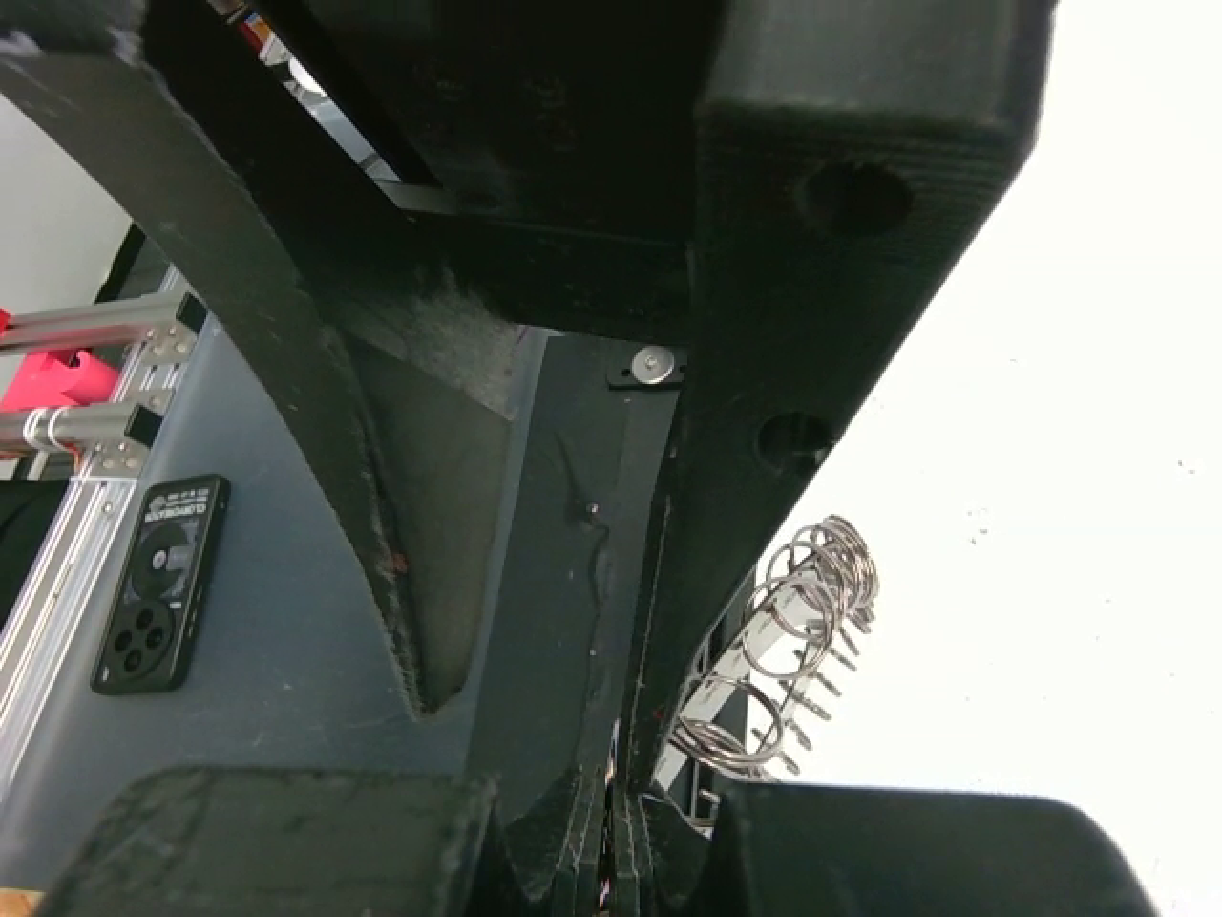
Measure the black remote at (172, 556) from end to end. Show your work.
True size ≈ 16.4 cm
Opposite edges: (134, 692), (195, 477)
Size in pixels = sqrt((195 - 134)^2 + (692 - 477)^2) = 223 px
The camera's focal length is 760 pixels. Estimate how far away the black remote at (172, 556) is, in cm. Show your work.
Depth = focal length * true size / size in pixels = 760 * 16.4 / 223 = 55.9 cm
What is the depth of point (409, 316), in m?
0.096
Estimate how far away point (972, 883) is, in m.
0.035
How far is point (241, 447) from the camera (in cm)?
61.2
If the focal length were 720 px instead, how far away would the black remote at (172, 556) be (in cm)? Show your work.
Depth = focal length * true size / size in pixels = 720 * 16.4 / 223 = 53.0 cm
